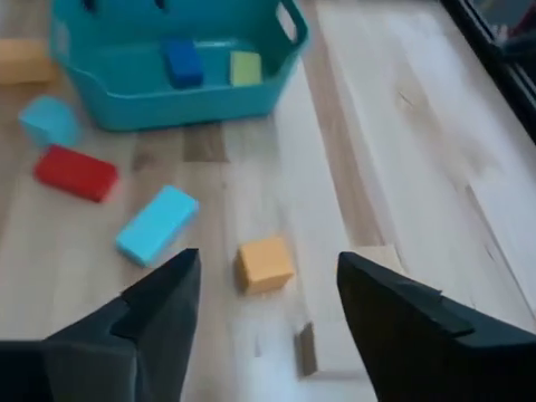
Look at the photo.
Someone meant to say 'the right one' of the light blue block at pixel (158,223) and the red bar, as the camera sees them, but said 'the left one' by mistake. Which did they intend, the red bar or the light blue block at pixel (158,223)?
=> The light blue block.
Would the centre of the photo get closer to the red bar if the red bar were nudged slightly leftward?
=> No.
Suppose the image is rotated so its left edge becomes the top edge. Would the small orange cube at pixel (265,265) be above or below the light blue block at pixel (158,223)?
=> Below.
